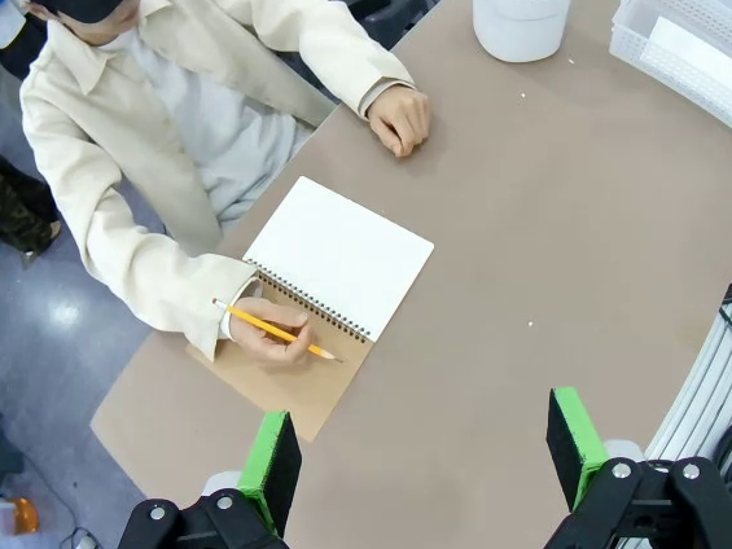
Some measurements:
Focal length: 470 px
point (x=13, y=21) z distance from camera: 1068 millimetres
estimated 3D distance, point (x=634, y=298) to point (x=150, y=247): 600 millimetres
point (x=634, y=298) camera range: 505 millimetres
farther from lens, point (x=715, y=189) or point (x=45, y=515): point (x=45, y=515)
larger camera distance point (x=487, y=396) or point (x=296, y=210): point (x=296, y=210)
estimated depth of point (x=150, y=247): 547 millimetres
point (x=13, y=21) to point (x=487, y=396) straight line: 1731 millimetres
